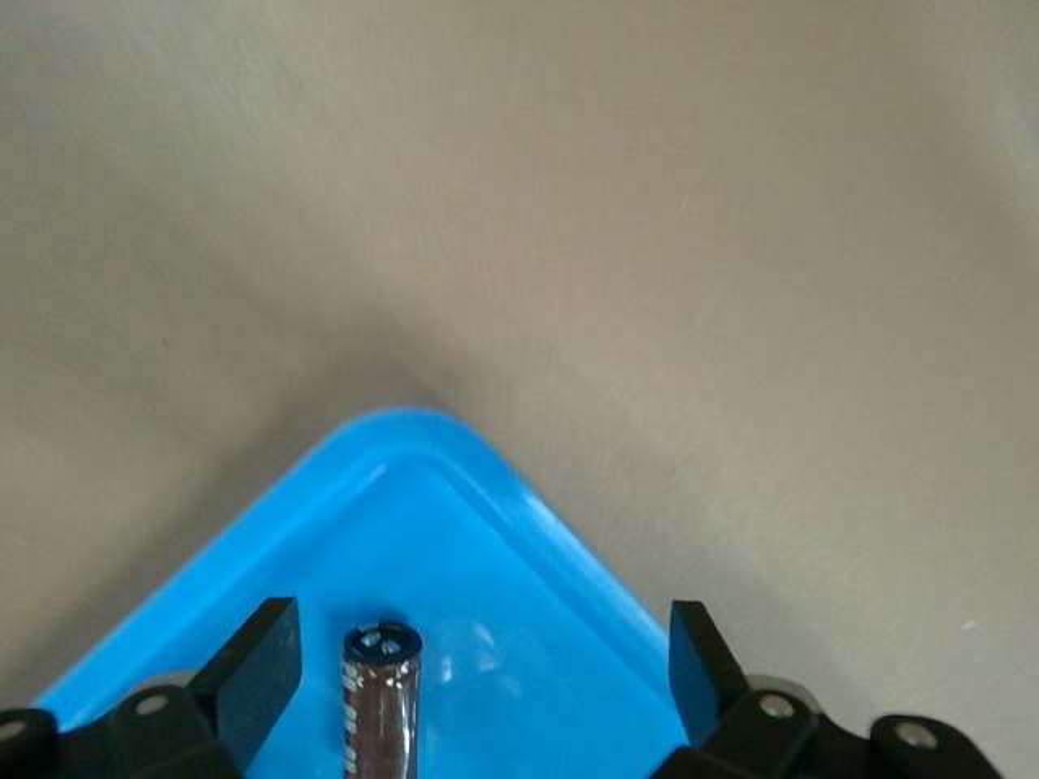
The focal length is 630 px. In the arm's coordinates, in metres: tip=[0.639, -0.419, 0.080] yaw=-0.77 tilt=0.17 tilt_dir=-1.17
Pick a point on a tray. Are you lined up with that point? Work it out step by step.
Tray: at (401, 520)
Going straight down, the gripper lands at: (466, 527)
Offset right in the picture ≈ -0.024 m
Offset up in the picture ≈ 0.005 m
Picture right, in the arm's axes = (cos(yaw), sin(yaw)) = (cos(-0.77), sin(-0.77)) = (0.718, -0.696)
Picture up, in the arm's axes = (-sin(yaw), cos(yaw)) = (0.696, 0.718)
Move = offset right × picture right + offset up × picture up = -0.024 × (0.718, -0.696) + 0.005 × (0.696, 0.718) = (-0.014, 0.020) m
Goal = tip + move = (0.639, -0.419) + (-0.014, 0.020) = (0.625, -0.399) m
Length of the move = √((-0.014)² + 0.020²) = 0.024 m
Lined up (within 0.02 m)? 0.024 ≥ 0.02, so no
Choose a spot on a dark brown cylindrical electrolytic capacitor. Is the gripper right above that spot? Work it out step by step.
Dark brown cylindrical electrolytic capacitor: at (380, 653)
Going straight down, the gripper lands at: (466, 527)
Offset right in the picture ≈ -0.032 m
Offset up in the picture ≈ -0.040 m
Picture right, in the arm's axes = (cos(yaw), sin(yaw)) = (cos(-0.77), sin(-0.77)) = (0.718, -0.696)
Picture up, in the arm's axes = (-sin(yaw), cos(yaw)) = (0.696, 0.718)
Move = offset right × picture right + offset up × picture up = -0.032 × (0.718, -0.696) + (-0.040) × (0.696, 0.718) = (-0.051, -0.006) m
Goal = tip + move = (0.639, -0.419) + (-0.051, -0.006) = (0.588, -0.425) m
Length of the move = √((-0.051)² + (-0.006)²) = 0.051 m
Lined up (within 0.02 m)? 0.051 ≥ 0.02, so no
